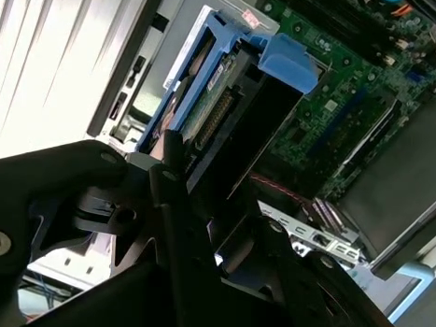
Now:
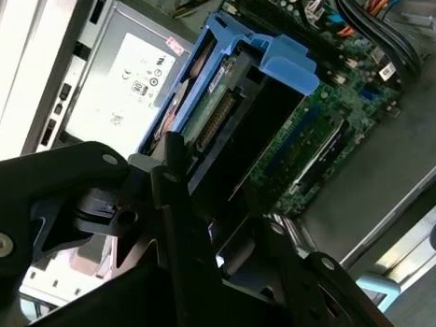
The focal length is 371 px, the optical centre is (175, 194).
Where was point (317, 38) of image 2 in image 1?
[368, 19]
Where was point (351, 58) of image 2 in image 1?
[402, 39]
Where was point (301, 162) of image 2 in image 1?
[350, 142]
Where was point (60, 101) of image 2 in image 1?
[133, 74]
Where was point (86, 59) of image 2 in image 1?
[162, 31]
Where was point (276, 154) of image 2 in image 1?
[320, 137]
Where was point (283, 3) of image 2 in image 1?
out of view
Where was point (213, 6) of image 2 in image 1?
out of view
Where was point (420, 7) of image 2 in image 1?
out of view
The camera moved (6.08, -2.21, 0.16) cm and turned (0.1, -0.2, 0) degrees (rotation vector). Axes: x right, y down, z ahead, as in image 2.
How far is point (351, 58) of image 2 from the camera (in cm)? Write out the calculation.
Same point in image 1: (402, 39)
Lens distortion: small
Without the rotation = (402, 39) rotated by (-0.1, 0.2, 0) degrees = (404, 39)
Parallax in x = 404 - 351 = 53 px
Pixels from centre = 404 - 175 = 229 px
Depth = (focal length · move right - pixels from centre · move ahead) / parallax = (371 · 6.08 - 229 · 0.16) / 53 = (2255.68 - 36.64) / 53 = 2219.04 / 53 = 41.9 cm
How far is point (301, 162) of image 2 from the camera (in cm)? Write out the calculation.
Same point in image 1: (350, 142)
Lens distortion: small
Without the rotation = (350, 142) rotated by (-0.1, 0.2, 0) degrees = (352, 143)
Parallax in x = 352 - 301 = 51 px
Pixels from centre = 352 - 175 = 177 px
Depth = (focal length · move right - pixels from centre · move ahead) / parallax = (371 · 6.08 - 177 · 0.16) / 51 = (2255.68 - 28.32) / 51 = 2227.36 / 51 = 43.7 cm
